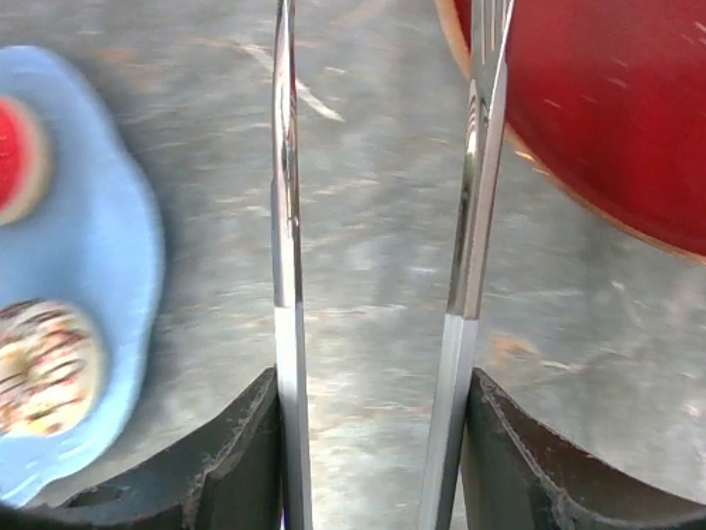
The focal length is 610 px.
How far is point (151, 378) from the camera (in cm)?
31.7
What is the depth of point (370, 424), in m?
0.286
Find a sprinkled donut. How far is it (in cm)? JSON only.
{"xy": [38, 355], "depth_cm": 29.1}
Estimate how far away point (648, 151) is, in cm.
25.2
